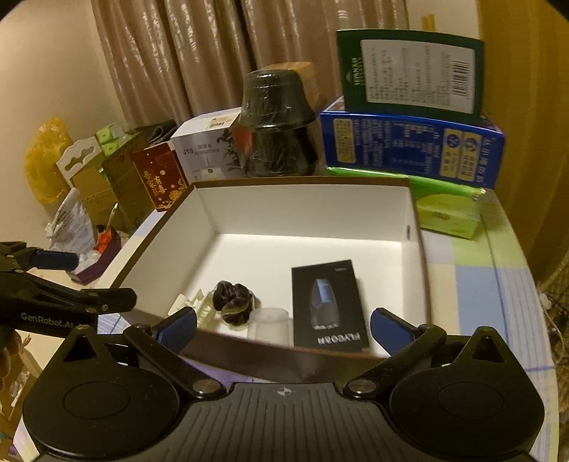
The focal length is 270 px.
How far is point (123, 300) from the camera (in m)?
0.17
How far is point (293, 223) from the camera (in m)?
0.42
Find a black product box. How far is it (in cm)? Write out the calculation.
Position in the image: (326, 305)
Opposite edges: (293, 314), (361, 305)
Span in the image = √((361 - 293)² + (314 - 305)²) = 69 px
Real span ≈ 7.7 cm
Distance = focal length · real span / span in the image = 270 · 7.7 / 69 = 30.1 cm
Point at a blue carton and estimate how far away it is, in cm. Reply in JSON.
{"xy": [439, 150], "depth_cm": 31.0}
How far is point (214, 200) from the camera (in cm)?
43.5
